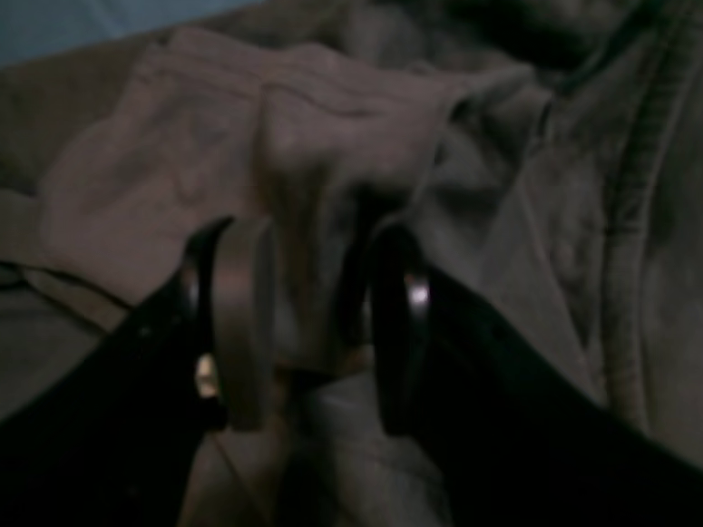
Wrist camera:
i need the depth for point (346,73)
Give it in centimeters. A rough figure will do. Just the number.

13

Say the depth of point (532,26). Give it in centimeters. A rough figure will do. Just the number.

12

So how far away from us is point (577,33) in this picture in centimeters? A rough figure will do. Just the number.

13

